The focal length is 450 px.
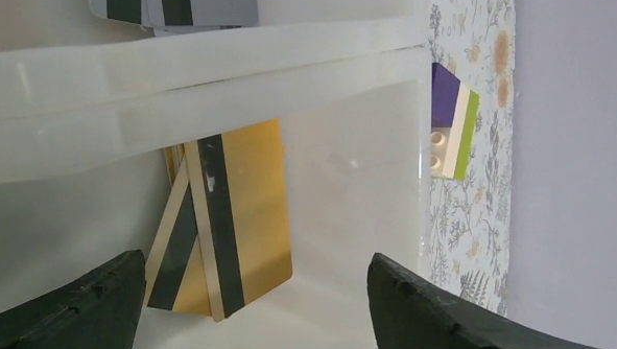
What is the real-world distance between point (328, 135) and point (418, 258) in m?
0.063

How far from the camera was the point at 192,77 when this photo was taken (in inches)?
3.67

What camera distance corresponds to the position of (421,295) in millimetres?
105

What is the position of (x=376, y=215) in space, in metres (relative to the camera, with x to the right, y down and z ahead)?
(0.027, 0.017, 0.188)

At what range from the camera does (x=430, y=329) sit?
95mm

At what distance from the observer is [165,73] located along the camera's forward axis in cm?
8.8

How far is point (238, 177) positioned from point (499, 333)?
132mm

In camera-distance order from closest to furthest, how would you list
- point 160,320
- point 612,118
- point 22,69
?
point 22,69, point 160,320, point 612,118

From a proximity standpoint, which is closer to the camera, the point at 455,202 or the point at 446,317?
the point at 446,317

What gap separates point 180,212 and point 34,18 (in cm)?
8.3

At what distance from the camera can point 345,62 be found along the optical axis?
0.444 ft

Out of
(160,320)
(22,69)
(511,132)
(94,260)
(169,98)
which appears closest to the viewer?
(22,69)

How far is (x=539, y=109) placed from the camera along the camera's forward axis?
499 millimetres

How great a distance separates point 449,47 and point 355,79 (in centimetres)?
25.8

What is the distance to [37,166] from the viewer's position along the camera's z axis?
0.075 m

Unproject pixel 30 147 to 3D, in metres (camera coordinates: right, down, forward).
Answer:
(-0.048, -0.005, 0.074)

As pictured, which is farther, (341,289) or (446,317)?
(341,289)

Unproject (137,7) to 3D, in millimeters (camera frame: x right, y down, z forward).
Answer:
(-59, -58, 153)

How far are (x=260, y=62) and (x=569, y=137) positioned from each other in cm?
47.2

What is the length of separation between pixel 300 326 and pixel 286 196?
6.4 cm

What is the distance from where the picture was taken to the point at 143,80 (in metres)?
0.084

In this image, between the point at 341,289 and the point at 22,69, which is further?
the point at 341,289

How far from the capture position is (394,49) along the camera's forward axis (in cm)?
15.4
